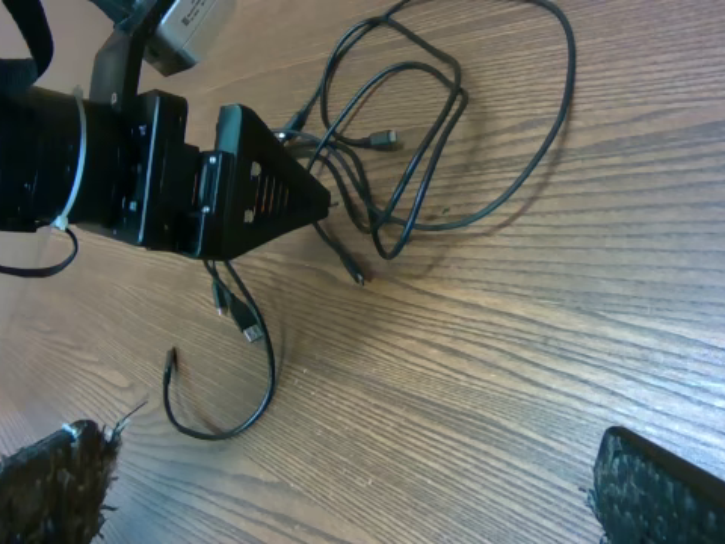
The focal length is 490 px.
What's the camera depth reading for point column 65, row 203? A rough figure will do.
around 20 centimeters
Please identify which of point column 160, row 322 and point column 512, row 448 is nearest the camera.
point column 512, row 448
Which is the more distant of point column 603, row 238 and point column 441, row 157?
point column 441, row 157
